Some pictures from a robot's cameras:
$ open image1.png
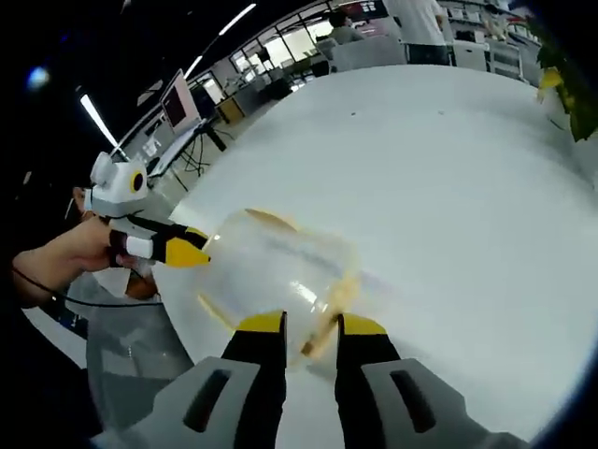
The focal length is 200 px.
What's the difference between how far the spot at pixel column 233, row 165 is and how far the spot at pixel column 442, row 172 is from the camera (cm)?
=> 31.9
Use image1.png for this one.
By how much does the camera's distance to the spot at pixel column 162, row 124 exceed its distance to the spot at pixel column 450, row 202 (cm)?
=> 357.7
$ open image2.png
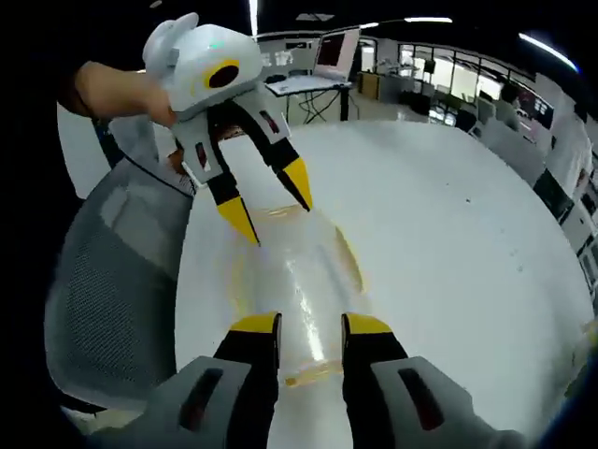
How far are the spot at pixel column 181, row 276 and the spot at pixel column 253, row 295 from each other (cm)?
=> 12.8
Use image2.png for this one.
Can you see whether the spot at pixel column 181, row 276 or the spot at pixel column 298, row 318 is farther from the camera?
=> spot at pixel column 181, row 276
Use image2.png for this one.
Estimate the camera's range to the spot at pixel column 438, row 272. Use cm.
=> 24.0
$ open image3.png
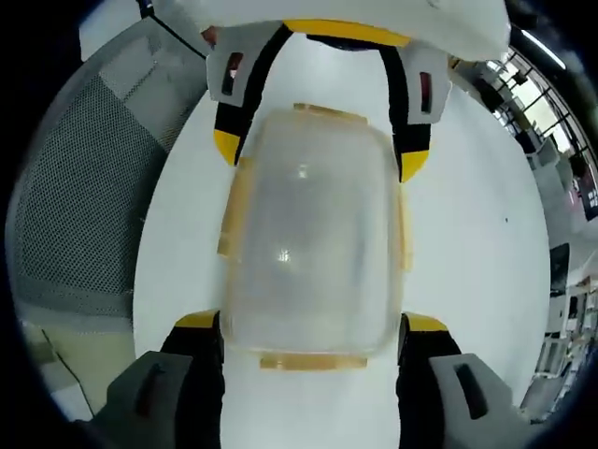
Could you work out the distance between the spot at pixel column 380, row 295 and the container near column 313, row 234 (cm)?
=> 8.6
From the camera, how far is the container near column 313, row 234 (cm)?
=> 17.6
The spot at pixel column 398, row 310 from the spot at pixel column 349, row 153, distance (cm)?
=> 17.2
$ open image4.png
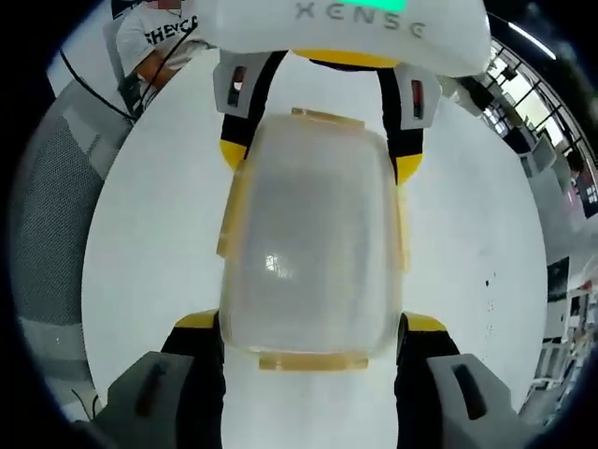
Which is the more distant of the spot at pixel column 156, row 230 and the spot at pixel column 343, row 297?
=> spot at pixel column 156, row 230
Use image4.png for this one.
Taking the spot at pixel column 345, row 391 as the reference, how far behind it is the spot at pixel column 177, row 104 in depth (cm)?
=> 7.6
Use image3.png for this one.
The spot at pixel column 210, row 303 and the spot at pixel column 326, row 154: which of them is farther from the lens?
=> spot at pixel column 326, row 154
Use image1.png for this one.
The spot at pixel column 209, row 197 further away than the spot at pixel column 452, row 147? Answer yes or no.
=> yes
